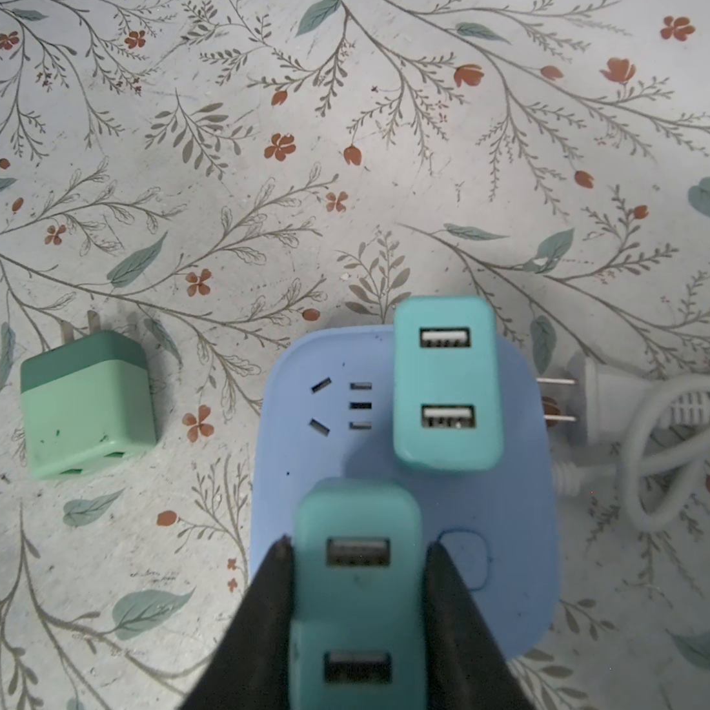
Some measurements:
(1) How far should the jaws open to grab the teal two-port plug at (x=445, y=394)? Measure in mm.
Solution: around 25 mm
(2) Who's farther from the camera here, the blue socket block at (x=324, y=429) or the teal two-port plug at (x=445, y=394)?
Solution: the blue socket block
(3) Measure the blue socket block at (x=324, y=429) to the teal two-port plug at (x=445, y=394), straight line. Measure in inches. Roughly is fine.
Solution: around 2 in
